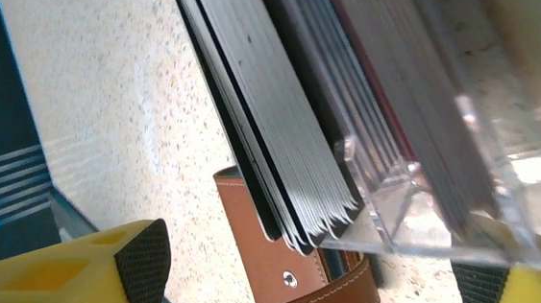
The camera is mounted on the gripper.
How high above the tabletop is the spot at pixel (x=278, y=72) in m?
0.058 m
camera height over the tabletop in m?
0.114 m
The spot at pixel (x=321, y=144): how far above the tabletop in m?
0.057 m
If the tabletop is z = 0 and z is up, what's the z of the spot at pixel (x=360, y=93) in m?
0.051 m
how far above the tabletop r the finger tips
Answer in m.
0.058 m
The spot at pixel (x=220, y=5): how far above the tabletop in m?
0.060 m
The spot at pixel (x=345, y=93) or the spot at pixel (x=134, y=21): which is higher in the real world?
the spot at pixel (x=345, y=93)
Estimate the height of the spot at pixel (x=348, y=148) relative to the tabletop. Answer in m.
0.054 m
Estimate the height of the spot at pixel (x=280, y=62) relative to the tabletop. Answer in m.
0.058 m
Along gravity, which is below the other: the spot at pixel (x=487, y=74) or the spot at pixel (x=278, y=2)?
the spot at pixel (x=487, y=74)
